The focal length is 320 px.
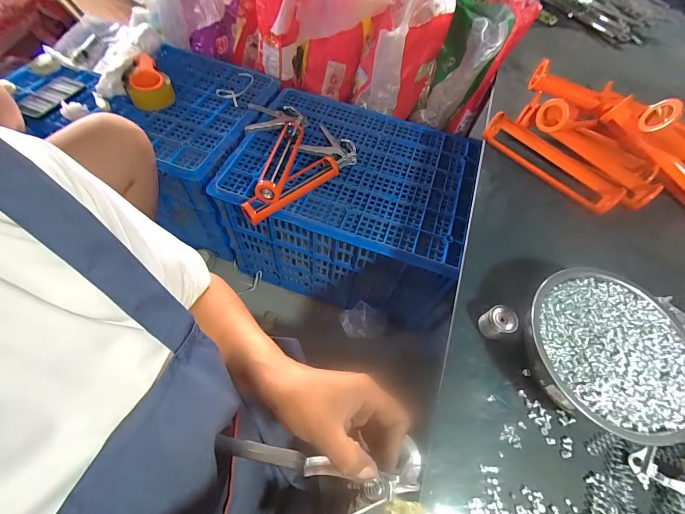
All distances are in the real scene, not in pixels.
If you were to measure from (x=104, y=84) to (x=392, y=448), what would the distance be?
1088 mm

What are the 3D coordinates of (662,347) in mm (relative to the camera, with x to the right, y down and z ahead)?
(361, 102, 355)

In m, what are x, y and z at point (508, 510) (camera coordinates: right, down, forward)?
(0.169, 0.259, 0.322)

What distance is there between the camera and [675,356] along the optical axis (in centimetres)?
35.1

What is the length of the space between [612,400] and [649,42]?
1.114 m

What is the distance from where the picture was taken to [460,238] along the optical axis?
72.3 centimetres

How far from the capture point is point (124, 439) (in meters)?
0.217

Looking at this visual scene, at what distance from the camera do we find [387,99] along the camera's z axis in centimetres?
91.1

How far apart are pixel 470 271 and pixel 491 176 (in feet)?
0.640

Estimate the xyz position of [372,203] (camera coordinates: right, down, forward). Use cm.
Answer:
(7.3, -12.9, 76.3)

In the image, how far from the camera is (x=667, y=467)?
334 mm

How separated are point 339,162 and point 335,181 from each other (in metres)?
0.047

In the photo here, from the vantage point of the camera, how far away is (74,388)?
194 mm

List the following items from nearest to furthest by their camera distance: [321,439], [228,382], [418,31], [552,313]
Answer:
1. [321,439]
2. [228,382]
3. [552,313]
4. [418,31]

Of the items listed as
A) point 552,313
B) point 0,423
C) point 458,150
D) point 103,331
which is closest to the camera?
point 0,423

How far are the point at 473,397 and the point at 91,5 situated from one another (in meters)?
2.417

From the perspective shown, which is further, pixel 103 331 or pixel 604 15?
pixel 604 15

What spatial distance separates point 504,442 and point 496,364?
85 mm

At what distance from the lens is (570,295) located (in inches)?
15.09

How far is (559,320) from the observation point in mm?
372

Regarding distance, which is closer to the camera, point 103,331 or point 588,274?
point 103,331

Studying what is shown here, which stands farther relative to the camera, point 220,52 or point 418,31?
point 220,52

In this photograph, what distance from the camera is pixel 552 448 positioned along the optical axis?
1.164ft
